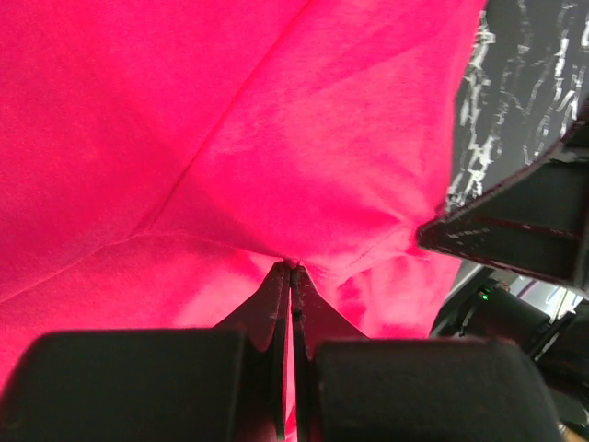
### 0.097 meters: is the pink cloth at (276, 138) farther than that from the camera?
yes

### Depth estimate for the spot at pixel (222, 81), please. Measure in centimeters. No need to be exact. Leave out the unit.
12

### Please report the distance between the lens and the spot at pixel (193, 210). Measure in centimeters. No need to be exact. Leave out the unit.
13

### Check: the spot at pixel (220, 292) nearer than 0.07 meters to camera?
no

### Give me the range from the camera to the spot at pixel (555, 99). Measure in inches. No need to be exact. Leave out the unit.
11

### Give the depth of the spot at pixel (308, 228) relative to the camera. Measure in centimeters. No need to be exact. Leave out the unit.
17

